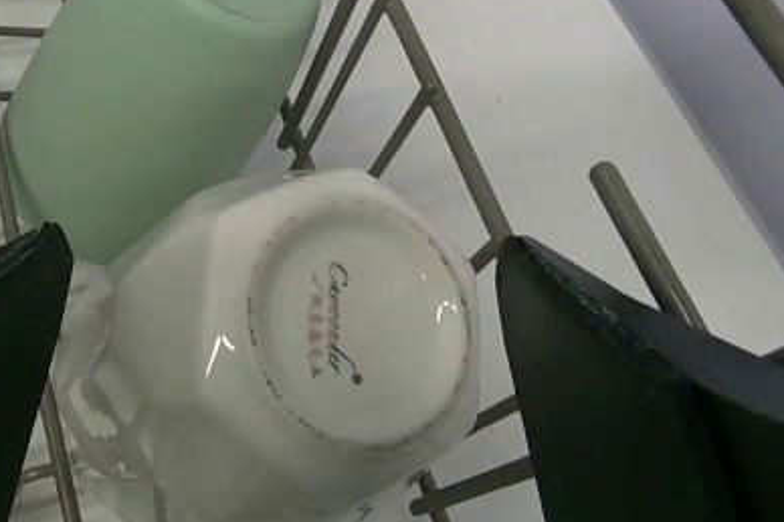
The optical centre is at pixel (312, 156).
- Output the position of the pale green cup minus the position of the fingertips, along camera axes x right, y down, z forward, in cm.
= (-3.2, -3.6, 4.4)
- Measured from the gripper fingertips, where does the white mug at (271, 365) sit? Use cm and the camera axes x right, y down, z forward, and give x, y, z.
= (-0.1, 1.8, -1.4)
